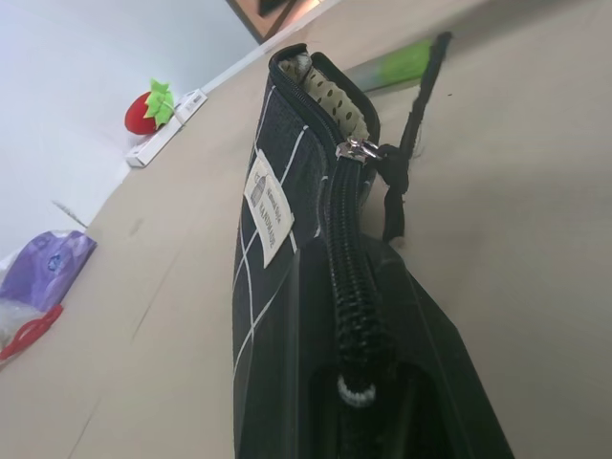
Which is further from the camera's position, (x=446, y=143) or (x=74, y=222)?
(x=74, y=222)

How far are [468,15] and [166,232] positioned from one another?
12.54 inches

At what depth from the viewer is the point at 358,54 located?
1.179 ft

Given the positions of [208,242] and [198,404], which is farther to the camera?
[208,242]

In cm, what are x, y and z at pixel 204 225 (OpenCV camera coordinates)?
(-8.7, -0.4, 32.6)

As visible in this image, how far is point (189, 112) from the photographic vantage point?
2.251ft

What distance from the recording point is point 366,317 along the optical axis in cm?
6.1

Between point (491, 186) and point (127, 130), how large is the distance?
73.3 cm

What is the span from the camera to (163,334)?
249mm

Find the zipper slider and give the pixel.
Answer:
(359, 148)

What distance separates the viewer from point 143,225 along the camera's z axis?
43.6cm

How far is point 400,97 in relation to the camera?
0.829ft

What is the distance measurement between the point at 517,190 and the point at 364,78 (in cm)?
17.5

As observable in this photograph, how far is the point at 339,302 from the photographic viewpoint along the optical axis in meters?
0.064

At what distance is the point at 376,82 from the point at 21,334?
0.446 m

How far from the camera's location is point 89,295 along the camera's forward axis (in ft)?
1.304

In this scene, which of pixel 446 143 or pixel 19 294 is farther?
pixel 19 294

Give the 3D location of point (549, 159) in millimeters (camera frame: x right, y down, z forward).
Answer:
(99, -28, 149)

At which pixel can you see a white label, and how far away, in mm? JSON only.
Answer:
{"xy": [268, 206], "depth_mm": 148}
